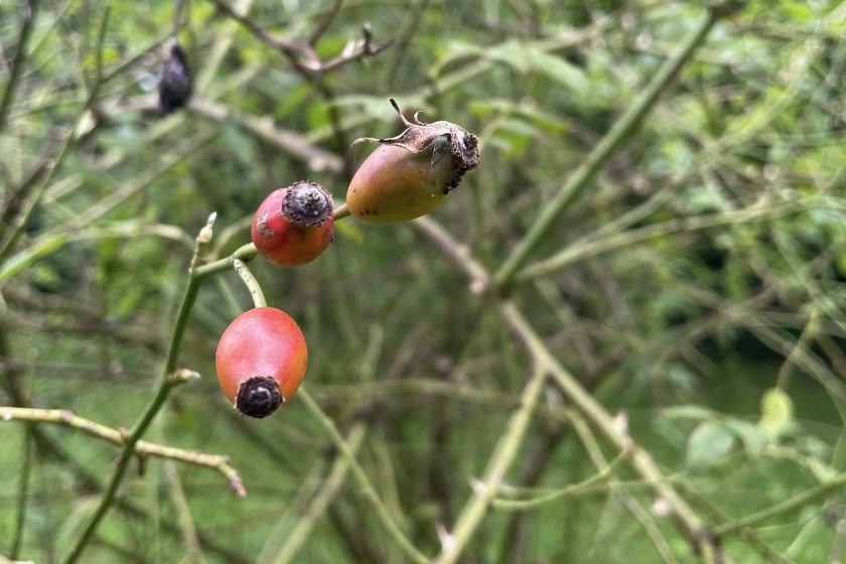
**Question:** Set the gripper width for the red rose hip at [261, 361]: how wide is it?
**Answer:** ~1.5 cm

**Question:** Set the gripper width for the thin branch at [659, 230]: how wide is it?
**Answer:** ~0.4 cm

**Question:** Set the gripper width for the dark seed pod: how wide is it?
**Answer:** ~0.9 cm

